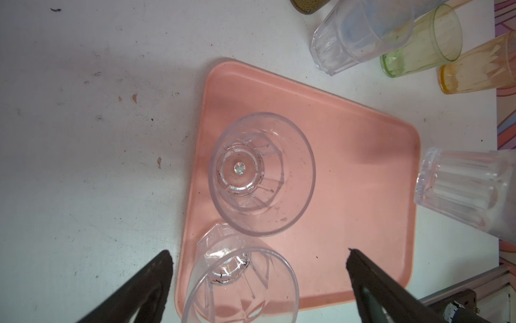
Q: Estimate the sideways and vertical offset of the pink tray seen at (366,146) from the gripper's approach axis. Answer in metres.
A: Move 0.176 metres right and 0.026 metres down.
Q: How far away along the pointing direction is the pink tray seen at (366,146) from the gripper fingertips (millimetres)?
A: The pink tray seen at (366,146): 206 millimetres.
